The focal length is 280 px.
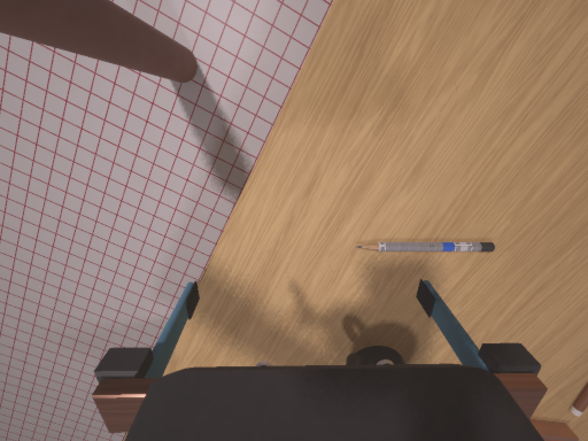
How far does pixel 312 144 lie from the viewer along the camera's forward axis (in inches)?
9.37

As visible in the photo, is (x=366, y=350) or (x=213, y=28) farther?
(x=213, y=28)

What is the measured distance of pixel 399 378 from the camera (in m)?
0.068

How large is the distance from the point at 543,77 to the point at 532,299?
8.61 inches

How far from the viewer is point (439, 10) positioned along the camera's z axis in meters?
0.204

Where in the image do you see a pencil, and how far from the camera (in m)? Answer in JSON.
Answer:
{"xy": [430, 247], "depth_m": 0.263}

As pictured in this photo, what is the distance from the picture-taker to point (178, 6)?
70.4cm

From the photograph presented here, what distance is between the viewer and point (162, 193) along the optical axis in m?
0.881

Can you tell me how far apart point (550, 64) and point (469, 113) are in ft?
0.216

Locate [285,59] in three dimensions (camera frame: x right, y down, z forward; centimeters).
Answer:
(-2.3, -43.6, 74.6)

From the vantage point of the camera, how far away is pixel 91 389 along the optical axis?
1197 mm

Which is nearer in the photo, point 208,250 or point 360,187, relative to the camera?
point 360,187

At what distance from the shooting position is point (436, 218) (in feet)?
0.860

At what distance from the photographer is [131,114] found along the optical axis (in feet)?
2.614

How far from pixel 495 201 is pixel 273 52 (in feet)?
2.274

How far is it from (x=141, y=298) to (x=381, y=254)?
3.363ft

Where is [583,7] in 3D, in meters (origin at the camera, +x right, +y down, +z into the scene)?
(0.213, -0.156, 0.203)

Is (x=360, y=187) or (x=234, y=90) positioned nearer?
(x=360, y=187)
